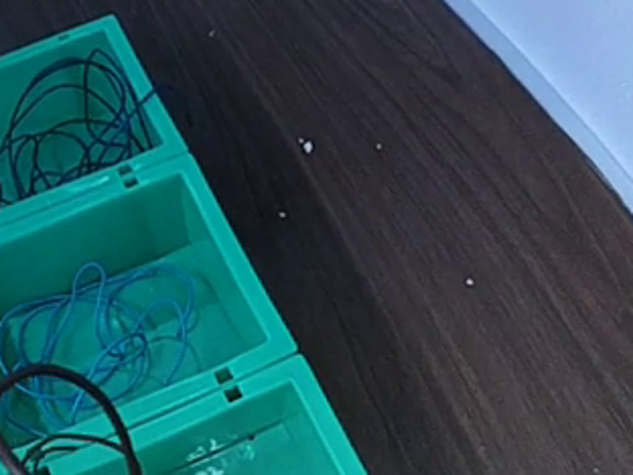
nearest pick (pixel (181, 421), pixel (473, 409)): pixel (181, 421)
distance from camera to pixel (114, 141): 17.4 inches
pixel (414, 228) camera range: 17.0 inches
